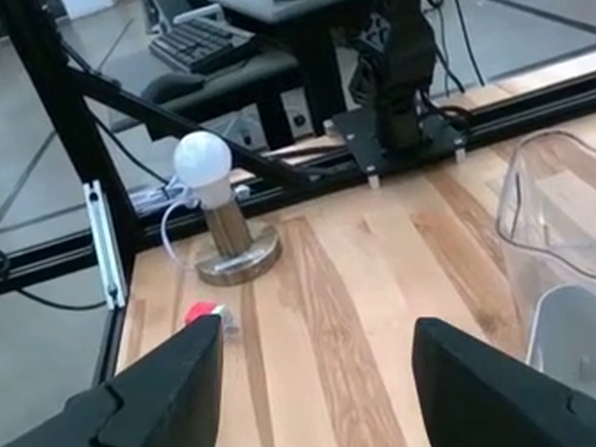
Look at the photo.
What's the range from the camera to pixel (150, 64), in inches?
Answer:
About 50.6 in
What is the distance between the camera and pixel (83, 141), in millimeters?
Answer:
About 643 mm
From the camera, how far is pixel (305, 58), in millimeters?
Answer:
About 1085 mm
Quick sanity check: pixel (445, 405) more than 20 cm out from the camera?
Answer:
No
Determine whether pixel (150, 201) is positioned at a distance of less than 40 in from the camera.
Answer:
Yes
